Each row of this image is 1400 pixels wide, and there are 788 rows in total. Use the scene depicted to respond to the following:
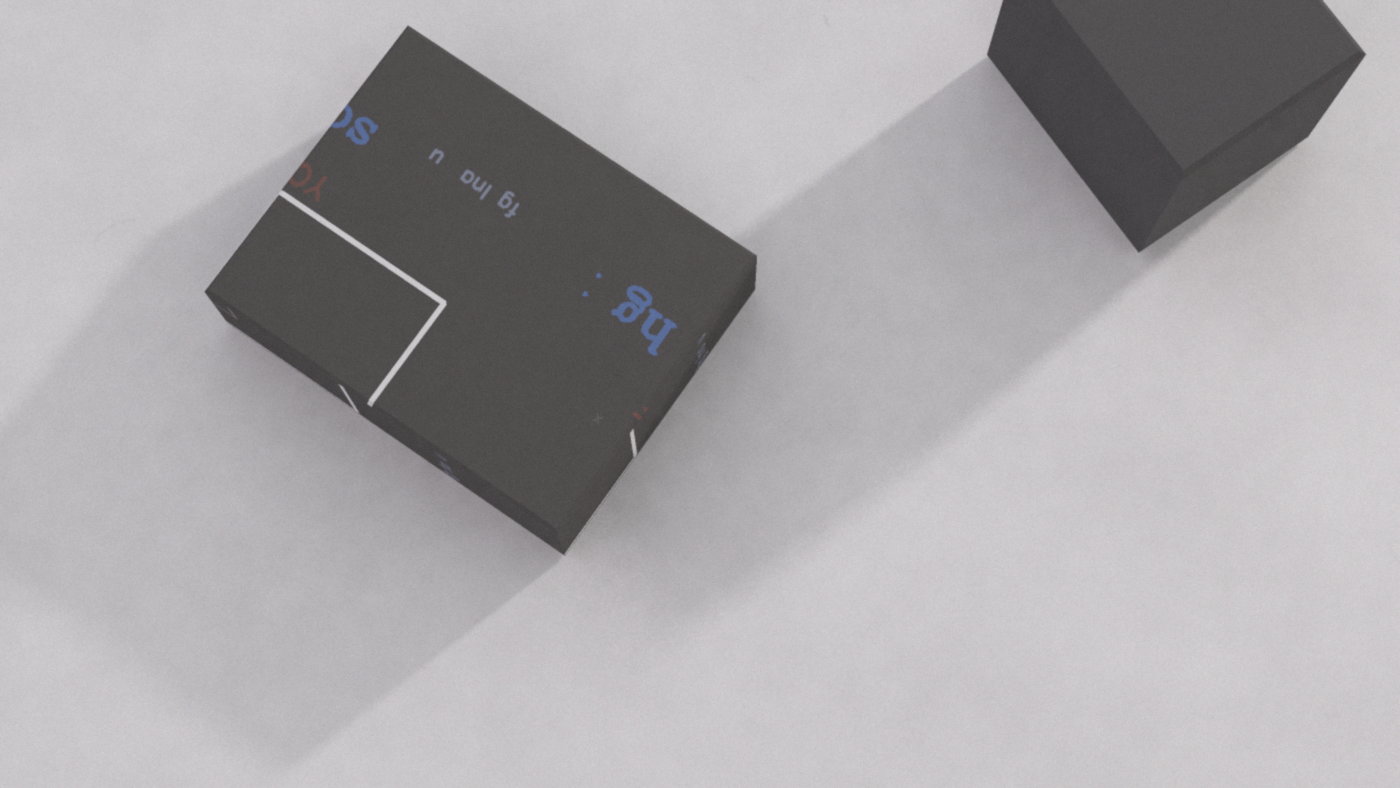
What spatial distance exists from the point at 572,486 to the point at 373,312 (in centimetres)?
5.4

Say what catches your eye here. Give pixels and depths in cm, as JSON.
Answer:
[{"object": "box", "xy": [485, 288], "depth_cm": 49.3}]

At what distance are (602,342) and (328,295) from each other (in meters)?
0.056

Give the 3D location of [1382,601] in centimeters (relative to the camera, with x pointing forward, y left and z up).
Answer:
(50.4, -14.1, -4.3)

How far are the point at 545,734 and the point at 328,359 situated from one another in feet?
0.290

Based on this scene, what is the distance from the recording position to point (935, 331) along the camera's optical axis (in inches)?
20.39

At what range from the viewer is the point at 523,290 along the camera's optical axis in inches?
19.40

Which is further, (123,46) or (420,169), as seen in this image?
(123,46)

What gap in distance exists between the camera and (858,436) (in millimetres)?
513

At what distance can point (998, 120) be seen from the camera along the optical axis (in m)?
0.529

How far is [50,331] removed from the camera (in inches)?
20.44

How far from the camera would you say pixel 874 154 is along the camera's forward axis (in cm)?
52.7

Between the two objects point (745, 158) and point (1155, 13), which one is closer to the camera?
point (1155, 13)

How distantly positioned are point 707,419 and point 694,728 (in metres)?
0.065

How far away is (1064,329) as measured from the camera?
51.8 centimetres

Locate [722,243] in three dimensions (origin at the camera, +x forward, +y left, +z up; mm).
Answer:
(495, -5, 31)

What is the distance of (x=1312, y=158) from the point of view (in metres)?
0.526
